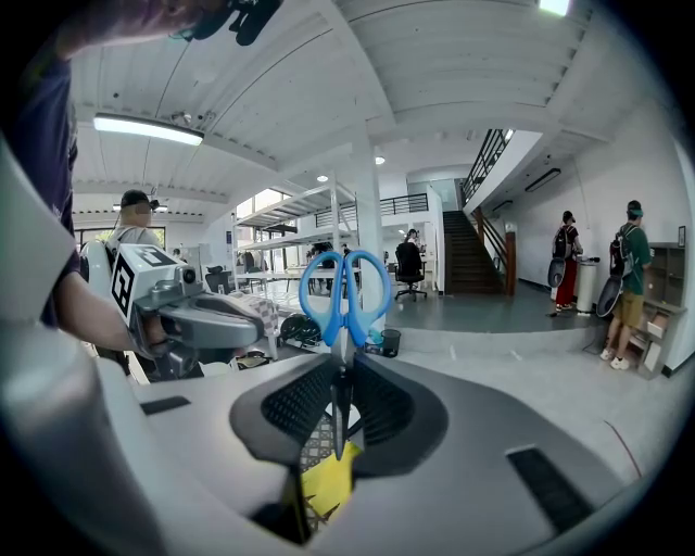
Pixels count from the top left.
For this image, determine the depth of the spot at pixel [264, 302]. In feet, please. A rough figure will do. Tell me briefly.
From where the picture was taken, the spot at pixel [264, 302] is about 6 ft away.

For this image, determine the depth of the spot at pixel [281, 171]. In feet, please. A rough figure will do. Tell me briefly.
From where the picture was taken, the spot at pixel [281, 171] is about 8 ft away.

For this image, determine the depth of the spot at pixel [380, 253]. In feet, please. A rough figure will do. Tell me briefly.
From where the picture was taken, the spot at pixel [380, 253] is about 6 ft away.

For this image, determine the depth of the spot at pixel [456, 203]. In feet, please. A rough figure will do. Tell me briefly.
From where the picture was taken, the spot at pixel [456, 203] is about 22 ft away.

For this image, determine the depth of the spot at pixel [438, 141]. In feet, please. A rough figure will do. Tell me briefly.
From where the picture was taken, the spot at pixel [438, 141] is about 15 ft away.

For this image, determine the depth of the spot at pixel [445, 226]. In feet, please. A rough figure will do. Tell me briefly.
From where the picture was taken, the spot at pixel [445, 226] is about 17 ft away.

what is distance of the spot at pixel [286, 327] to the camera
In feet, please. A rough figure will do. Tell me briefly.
The spot at pixel [286, 327] appears at a camera distance of 7 ft.

